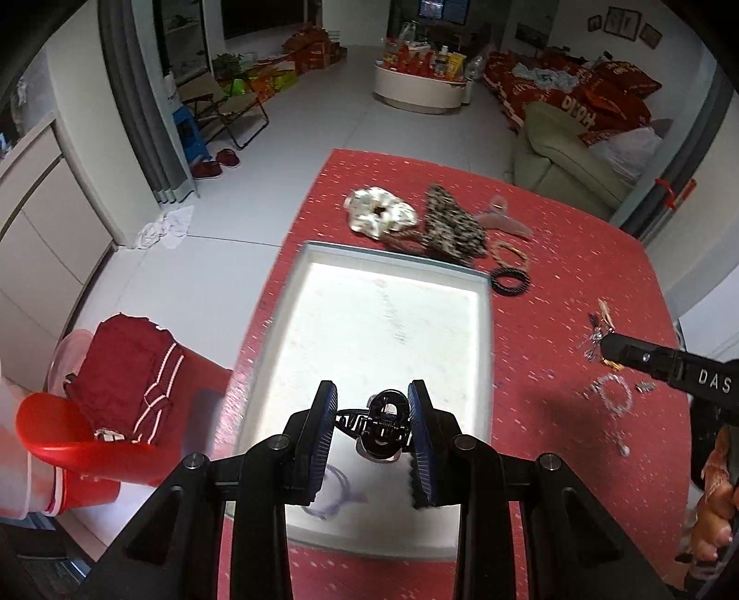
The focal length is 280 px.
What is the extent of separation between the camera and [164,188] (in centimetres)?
106.8

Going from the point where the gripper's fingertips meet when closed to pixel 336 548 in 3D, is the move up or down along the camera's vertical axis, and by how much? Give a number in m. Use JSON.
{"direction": "down", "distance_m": 0.153}

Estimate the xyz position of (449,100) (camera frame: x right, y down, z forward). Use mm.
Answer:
(608, -1709, 1736)

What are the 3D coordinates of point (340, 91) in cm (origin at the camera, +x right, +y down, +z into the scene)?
(-30.5, -209.8, 204.5)

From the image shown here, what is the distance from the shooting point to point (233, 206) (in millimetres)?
1166

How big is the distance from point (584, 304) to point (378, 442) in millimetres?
394

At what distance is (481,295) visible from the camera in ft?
0.985

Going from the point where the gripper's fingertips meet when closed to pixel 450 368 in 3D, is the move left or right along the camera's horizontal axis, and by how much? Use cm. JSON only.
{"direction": "right", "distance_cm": 7.9}

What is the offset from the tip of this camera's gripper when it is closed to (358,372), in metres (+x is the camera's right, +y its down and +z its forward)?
(-0.014, 0.020, 0.140)

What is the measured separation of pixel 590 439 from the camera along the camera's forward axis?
24.6 cm

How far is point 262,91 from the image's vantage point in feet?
5.844

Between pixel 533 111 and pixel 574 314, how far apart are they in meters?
1.648

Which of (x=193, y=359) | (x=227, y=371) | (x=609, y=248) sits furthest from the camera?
(x=227, y=371)

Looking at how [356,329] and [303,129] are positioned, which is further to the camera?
[303,129]

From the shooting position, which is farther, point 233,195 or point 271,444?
point 233,195

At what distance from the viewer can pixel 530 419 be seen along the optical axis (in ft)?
0.849

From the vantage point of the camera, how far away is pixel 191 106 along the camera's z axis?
1106 mm

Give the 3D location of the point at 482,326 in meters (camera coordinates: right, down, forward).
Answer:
(0.114, 0.012, 0.281)

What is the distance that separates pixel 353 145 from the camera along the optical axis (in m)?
1.479

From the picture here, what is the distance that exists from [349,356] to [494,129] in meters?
2.521

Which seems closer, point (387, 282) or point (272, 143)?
point (387, 282)

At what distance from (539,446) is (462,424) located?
0.325 feet

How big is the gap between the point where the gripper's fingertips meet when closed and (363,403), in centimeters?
13.4

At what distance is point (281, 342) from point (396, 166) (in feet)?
1.194

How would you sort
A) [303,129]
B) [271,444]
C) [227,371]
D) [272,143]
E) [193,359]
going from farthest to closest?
[303,129]
[272,143]
[227,371]
[193,359]
[271,444]

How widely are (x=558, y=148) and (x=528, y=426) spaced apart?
3.612 ft

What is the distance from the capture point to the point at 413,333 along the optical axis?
29.4 centimetres
